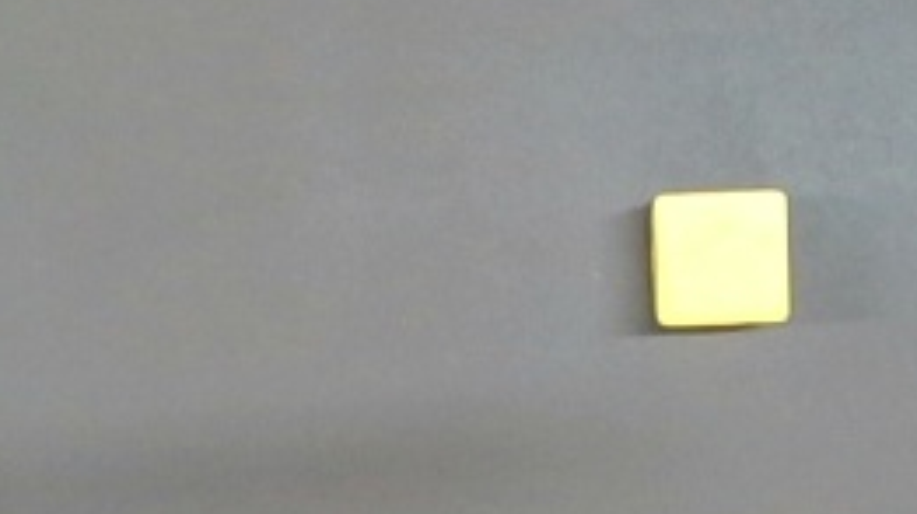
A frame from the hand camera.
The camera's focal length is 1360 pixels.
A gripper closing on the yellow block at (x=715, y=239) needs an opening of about 50 mm.
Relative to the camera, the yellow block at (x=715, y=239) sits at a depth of 500 mm.
